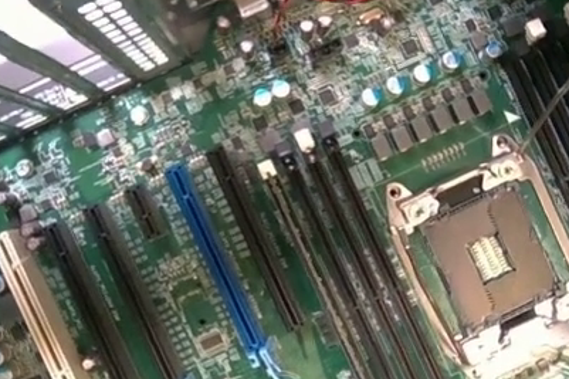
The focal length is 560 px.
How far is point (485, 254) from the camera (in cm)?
26.4
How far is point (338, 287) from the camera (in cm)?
26.0
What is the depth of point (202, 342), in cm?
26.0
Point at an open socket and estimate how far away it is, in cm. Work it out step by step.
Pixel: (493, 259)
Opposite edges: (453, 179), (536, 360)
Size in the image = √((536 − 453)² + (360 − 179)²) = 199 px
True size ≈ 9.4 cm
Depth = focal length × true size ÷ size in the image = 560 × 9.4 ÷ 199 = 26.5 cm
